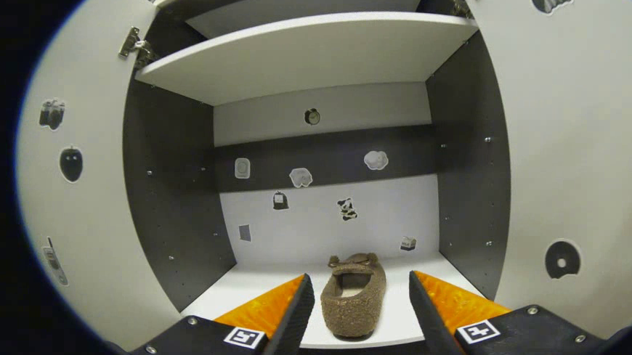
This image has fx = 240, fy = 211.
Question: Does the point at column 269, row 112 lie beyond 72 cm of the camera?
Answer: no

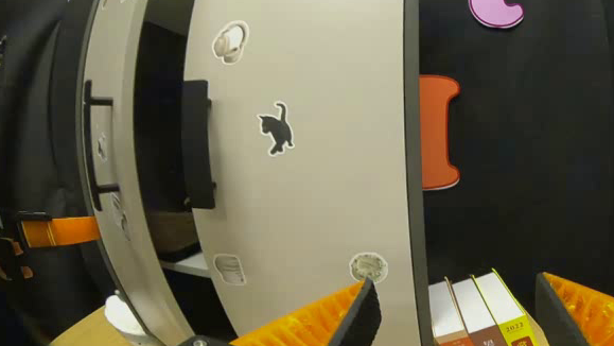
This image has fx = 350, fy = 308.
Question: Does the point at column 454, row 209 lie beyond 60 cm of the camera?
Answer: yes

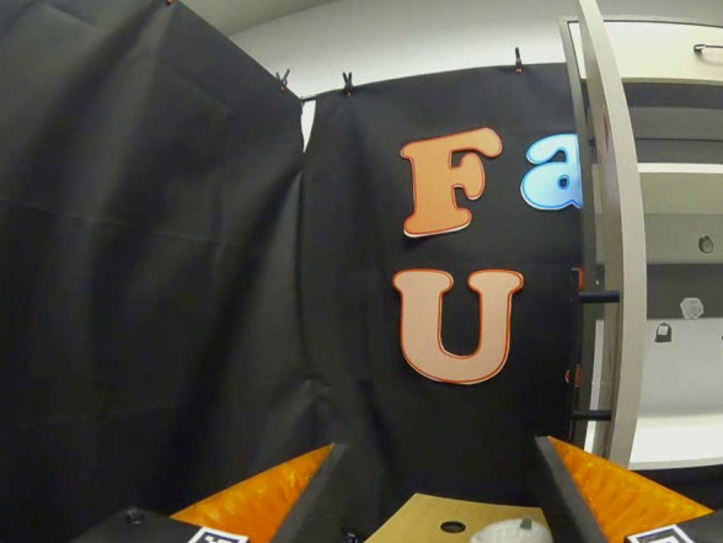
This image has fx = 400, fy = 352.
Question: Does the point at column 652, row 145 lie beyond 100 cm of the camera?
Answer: no

